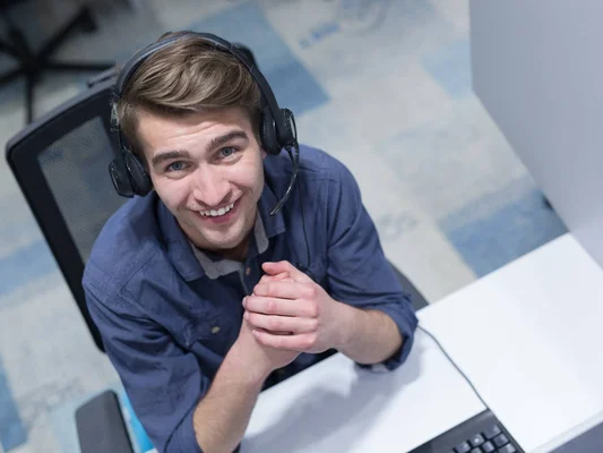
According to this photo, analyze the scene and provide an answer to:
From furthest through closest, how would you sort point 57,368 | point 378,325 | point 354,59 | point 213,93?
point 354,59 → point 57,368 → point 378,325 → point 213,93

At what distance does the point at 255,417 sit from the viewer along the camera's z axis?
125 centimetres

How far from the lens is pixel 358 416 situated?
4.00 feet

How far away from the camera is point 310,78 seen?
9.04ft

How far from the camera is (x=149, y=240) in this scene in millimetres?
1198

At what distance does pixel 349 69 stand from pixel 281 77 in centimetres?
23

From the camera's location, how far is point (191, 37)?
106 centimetres

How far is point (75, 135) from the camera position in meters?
1.37

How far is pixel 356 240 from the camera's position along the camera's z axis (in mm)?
1279

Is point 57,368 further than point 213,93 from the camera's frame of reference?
Yes

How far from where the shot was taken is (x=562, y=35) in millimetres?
1288

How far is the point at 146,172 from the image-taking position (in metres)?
1.11

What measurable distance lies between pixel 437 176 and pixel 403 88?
1.27ft

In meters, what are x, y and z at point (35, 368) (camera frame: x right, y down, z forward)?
(-0.71, 0.38, 2.23)

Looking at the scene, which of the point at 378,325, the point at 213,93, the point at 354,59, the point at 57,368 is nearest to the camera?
the point at 213,93

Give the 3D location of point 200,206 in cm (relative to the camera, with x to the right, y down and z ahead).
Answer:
(-13, -3, 109)

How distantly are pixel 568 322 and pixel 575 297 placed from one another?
1.9 inches

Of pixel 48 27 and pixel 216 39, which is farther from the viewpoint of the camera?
pixel 48 27

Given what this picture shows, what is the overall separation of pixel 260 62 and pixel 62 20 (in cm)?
87

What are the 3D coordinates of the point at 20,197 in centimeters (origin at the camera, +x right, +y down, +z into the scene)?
(-89, -9, 264)

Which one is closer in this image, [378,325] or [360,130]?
[378,325]

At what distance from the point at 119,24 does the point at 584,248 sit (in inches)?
89.0

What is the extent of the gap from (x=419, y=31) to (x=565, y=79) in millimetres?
1530
